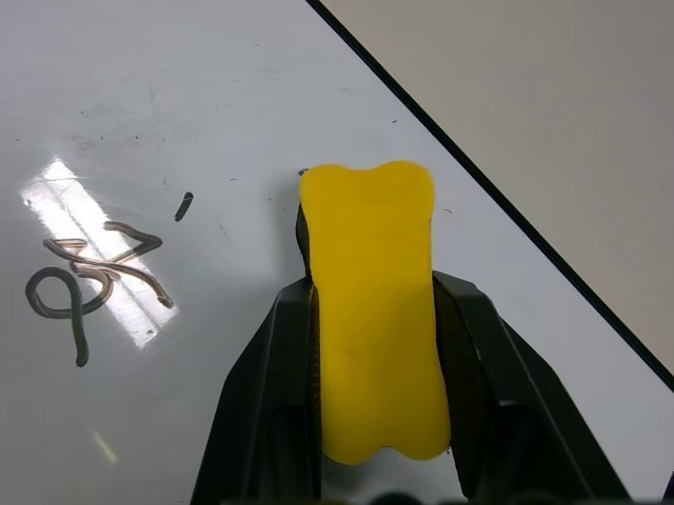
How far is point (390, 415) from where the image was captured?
77 mm

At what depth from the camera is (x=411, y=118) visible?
13.2 cm

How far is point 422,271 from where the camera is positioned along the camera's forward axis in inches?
3.49

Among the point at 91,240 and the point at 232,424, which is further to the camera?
the point at 91,240

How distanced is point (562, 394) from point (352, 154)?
86 mm

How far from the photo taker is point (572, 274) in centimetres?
12.4

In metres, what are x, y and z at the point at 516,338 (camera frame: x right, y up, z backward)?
(0.033, -0.015, -0.073)

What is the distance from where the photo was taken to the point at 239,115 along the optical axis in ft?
0.408

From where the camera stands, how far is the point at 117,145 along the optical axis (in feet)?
0.375

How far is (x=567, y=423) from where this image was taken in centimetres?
6.1

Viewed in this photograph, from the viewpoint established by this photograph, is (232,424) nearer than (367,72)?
Yes

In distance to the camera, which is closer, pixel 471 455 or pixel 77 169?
pixel 471 455

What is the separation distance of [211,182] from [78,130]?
0.038 m

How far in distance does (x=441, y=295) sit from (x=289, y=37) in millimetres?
98

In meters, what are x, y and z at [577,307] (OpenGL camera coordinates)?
(0.072, -0.016, -0.120)

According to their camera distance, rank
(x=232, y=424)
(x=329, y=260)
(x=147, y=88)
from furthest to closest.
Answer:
1. (x=147, y=88)
2. (x=329, y=260)
3. (x=232, y=424)

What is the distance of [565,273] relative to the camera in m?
0.123

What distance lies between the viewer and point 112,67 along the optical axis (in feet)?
0.394

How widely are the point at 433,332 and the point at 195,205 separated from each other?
2.82 inches

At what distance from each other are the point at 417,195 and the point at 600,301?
2.84 inches

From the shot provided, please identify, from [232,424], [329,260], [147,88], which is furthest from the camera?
[147,88]

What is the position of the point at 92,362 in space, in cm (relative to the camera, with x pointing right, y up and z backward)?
(-5.6, -2.6, -9.7)

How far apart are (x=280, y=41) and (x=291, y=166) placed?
43mm
